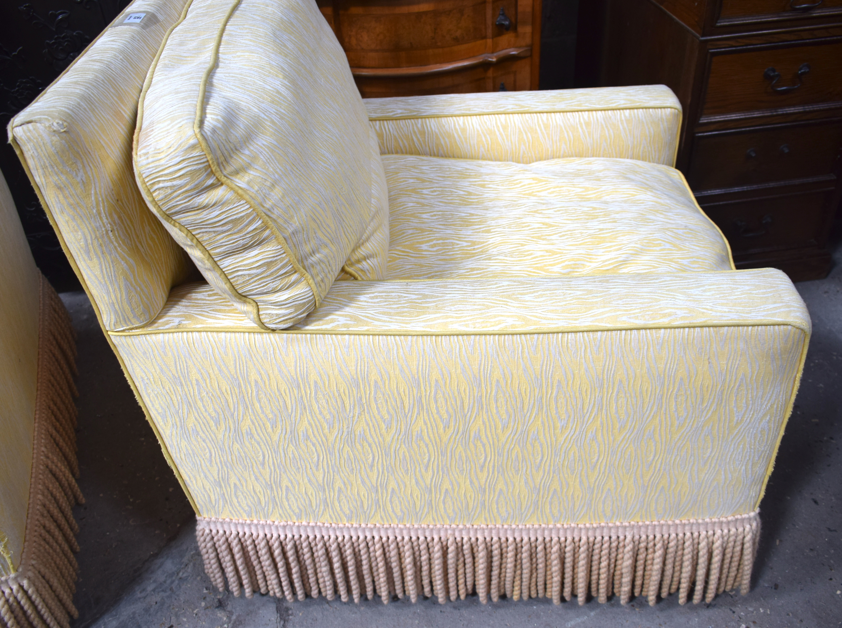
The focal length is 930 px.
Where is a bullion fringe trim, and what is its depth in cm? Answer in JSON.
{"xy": [482, 558], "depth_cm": 120.7}
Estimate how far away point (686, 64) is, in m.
1.577
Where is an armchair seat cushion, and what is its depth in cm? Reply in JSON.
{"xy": [545, 218], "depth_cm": 136.0}
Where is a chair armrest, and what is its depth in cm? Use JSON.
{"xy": [515, 304], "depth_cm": 103.0}
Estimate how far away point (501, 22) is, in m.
1.735
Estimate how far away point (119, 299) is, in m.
0.996
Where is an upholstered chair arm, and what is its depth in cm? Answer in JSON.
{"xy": [533, 125], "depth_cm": 150.6}
